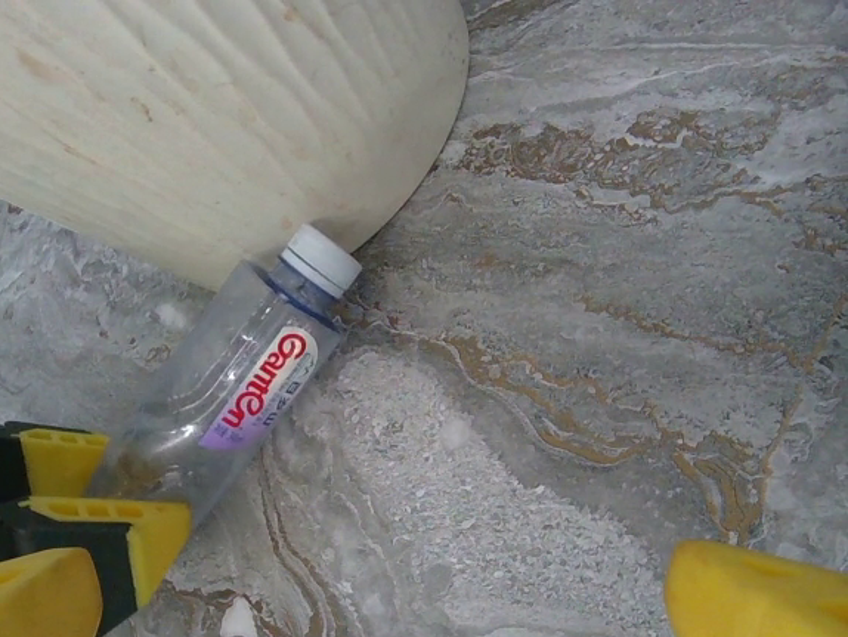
Prompt: on the wrist cam picture how far up or down is the bin @ <198, 118> from where the fingers aim
(A) 0.061 m down
(B) 0.061 m up
Response: (B) 0.061 m up

Prompt: Tell me whether the bin @ <198, 118> is left or right of the end effector.
(A) left
(B) right
Response: (A) left

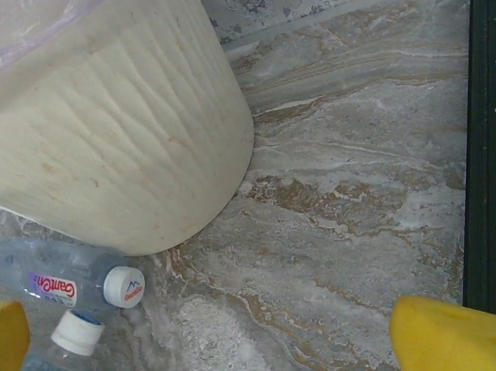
Prompt: on the wrist cam picture how far up or down is the bin @ <110, 131> from where the fingers aim
Measure in meters.
Response: 0.006 m up.

Prompt: Tell me whether the bin @ <110, 131> is left or right of the end effector.
(A) right
(B) left
Response: (B) left

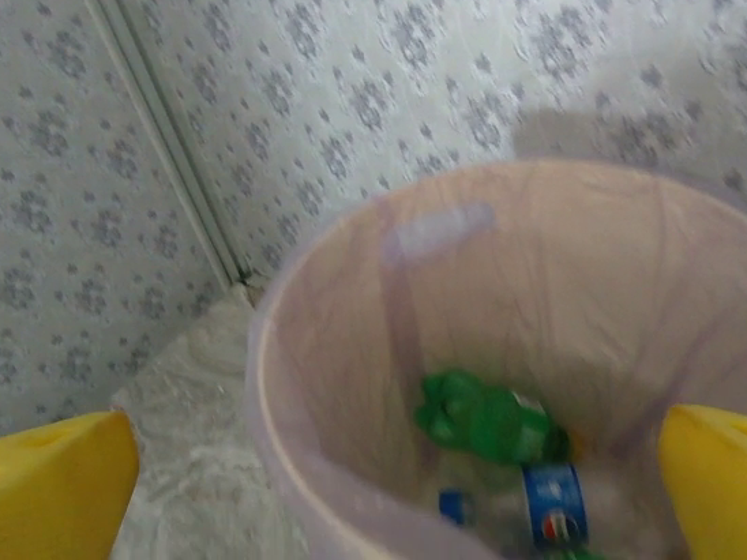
Prompt: on the wrist cam picture how far up or down is the blue-labelled bottle @ <551, 504> from where the fingers aim
(A) 0.275 m down
(B) 0.275 m up
Response: (A) 0.275 m down

Prompt: Tell me whether the crumpled green bottle @ <480, 413> is left or right of the end effector.
(A) left
(B) right
Response: (B) right

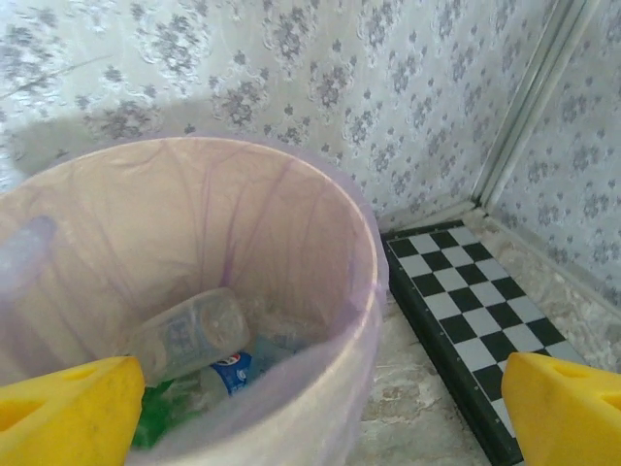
Prompt: Tell me whether the translucent pink bag @ <369, 282> is left or right of the end effector.
(A) right
(B) left
Response: (A) right

